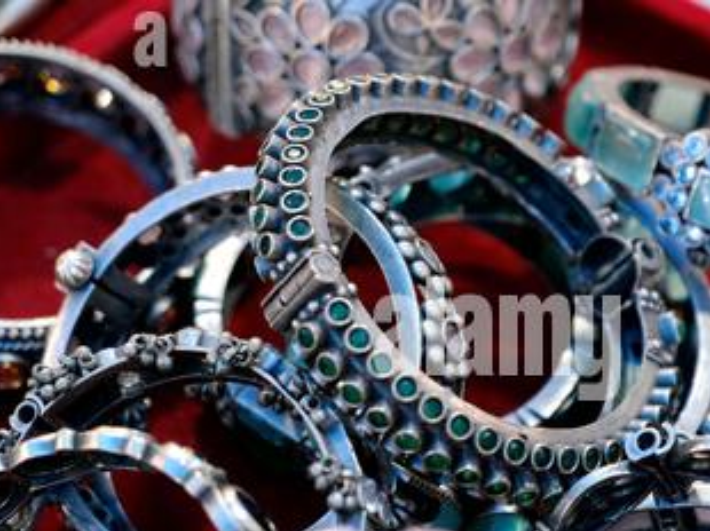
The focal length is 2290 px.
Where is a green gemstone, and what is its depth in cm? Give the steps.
Pixel: (624, 149)
Edge pixels: (605, 108), (649, 181)
Span in pixels = √((649 - 605)² + (181 - 108)²) = 85 px
True span ≈ 1.5 cm
Depth = focal length · true span / span in pixels = 2290 · 1.5 / 85 = 40.4 cm
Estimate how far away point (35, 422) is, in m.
0.349
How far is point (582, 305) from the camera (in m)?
0.400
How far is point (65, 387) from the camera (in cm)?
34.9
